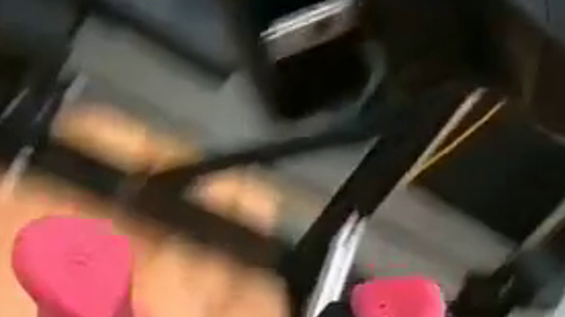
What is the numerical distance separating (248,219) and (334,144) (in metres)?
0.186

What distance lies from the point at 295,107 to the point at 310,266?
0.547 meters

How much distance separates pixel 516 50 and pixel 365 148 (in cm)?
50.6

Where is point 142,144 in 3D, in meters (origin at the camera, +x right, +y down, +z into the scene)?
(-0.171, -0.016, 0.827)

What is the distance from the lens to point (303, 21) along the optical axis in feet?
0.579

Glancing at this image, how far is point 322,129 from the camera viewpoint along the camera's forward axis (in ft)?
2.158

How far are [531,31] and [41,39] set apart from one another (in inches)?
19.72

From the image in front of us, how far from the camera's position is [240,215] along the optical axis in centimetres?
79.2

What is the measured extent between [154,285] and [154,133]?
0.930 feet

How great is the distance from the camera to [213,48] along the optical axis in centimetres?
106.5

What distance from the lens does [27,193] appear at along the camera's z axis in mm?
644

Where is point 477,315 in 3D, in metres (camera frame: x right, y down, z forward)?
(0.246, 0.198, 0.807)

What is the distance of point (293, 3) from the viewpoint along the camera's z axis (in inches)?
6.83

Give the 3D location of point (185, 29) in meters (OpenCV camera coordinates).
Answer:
(-0.148, -0.197, 1.054)

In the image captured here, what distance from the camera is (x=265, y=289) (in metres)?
0.730

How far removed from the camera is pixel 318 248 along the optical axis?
2.352 ft

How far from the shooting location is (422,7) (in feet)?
0.574
